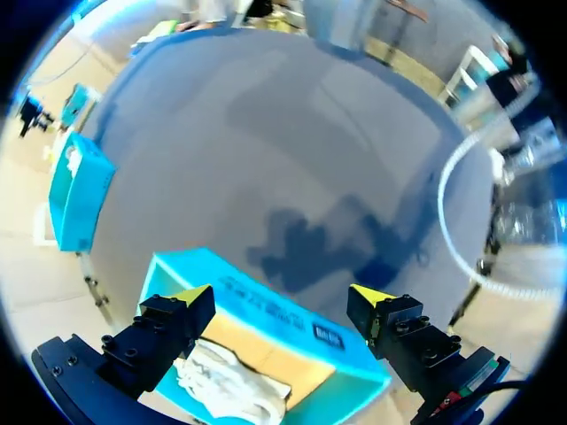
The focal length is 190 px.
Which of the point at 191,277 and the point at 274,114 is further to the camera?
the point at 274,114

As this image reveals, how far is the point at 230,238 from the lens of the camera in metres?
0.330

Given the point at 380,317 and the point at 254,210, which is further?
the point at 254,210

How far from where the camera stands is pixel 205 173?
1.136 feet

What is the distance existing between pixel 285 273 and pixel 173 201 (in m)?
0.272

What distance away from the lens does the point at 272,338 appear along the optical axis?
17.4 centimetres

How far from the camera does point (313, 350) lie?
0.595 feet

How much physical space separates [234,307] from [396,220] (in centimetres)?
31.0

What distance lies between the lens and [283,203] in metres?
0.328

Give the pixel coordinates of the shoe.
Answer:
[227, 390]

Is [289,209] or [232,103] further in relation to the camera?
[232,103]

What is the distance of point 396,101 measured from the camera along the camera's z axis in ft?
1.069

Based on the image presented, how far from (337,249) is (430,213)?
220 millimetres

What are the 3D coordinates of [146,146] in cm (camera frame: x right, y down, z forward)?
(-35.6, -18.5, 37.2)

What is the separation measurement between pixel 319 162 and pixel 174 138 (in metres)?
0.335

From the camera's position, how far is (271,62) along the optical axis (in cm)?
36.3

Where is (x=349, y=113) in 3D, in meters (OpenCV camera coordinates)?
(0.141, -0.216, 0.332)

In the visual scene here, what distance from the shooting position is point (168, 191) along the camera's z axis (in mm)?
351
